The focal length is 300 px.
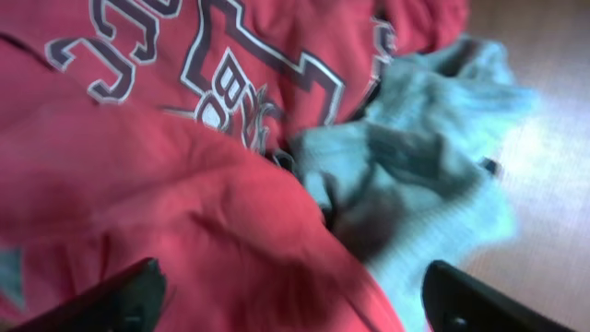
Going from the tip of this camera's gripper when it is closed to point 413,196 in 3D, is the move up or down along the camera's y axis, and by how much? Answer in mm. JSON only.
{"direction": "up", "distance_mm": 22}

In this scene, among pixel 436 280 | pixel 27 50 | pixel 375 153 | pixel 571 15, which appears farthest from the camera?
pixel 571 15

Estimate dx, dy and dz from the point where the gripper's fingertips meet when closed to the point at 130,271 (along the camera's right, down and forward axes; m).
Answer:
(-0.043, -0.007, -0.016)

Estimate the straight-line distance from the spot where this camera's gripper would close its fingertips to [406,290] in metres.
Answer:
0.05

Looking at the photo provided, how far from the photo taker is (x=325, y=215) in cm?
15.0

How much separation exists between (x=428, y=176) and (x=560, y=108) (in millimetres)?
157

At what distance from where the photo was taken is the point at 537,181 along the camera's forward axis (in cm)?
21.1

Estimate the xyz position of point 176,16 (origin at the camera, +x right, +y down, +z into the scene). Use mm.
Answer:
(-73, -93, 186)

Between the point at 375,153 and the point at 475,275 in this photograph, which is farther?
the point at 475,275

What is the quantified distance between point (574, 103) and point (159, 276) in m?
0.28

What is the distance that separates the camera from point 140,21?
186 mm

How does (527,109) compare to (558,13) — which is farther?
(558,13)

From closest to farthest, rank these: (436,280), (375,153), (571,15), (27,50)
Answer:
1. (436,280)
2. (375,153)
3. (27,50)
4. (571,15)

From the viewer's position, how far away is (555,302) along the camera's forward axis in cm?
20.7

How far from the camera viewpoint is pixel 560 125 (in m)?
0.21

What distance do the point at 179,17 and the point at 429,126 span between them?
0.16 m

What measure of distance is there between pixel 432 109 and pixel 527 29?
0.12m

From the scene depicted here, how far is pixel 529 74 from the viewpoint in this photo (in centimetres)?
20.8

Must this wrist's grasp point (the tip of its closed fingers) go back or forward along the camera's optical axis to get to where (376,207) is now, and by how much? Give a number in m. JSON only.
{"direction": "forward", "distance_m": 0.037}

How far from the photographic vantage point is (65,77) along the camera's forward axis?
0.567 feet

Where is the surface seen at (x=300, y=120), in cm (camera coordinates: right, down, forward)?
(0.4, -2.5, 16.8)

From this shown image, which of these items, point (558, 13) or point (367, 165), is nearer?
point (367, 165)

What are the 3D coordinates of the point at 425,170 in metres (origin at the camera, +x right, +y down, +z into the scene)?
(0.059, 0.002, 0.132)

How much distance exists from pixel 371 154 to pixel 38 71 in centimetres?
19.8

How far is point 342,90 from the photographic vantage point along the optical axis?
0.544 ft

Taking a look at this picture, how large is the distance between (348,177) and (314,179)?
0.02m

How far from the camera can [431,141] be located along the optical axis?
129 millimetres
